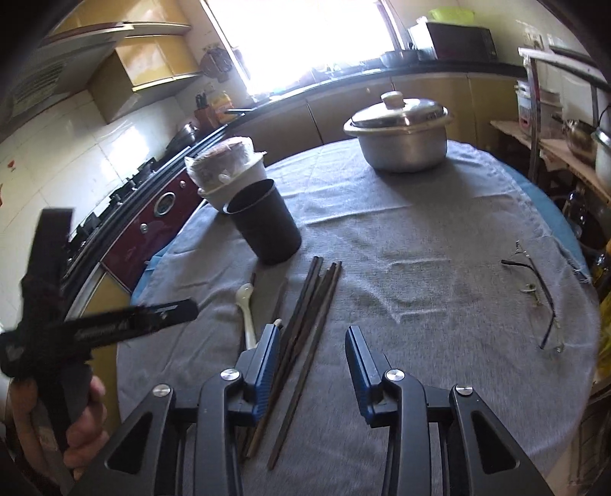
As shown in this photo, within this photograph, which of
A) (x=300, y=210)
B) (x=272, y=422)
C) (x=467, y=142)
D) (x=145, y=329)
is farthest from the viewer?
(x=467, y=142)

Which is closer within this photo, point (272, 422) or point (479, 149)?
point (272, 422)

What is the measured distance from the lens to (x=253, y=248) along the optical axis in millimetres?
336

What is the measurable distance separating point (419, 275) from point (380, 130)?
25.1cm

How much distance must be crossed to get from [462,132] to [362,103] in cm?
54.2

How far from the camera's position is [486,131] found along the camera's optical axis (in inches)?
31.85

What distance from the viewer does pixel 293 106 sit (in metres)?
0.940

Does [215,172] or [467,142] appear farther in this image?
[467,142]

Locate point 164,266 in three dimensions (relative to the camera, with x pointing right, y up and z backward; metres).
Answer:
(-0.351, 0.004, -0.492)

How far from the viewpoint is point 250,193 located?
330 mm

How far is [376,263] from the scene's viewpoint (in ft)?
0.905

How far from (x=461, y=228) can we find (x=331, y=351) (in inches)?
8.91

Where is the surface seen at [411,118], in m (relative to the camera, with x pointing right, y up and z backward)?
(0.168, 0.248, -0.304)

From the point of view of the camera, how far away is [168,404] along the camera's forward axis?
5.5 cm

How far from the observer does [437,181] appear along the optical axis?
1.116 ft

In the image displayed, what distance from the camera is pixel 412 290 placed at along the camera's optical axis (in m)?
0.232

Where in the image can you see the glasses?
(538, 289)

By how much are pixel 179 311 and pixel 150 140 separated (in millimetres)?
1576
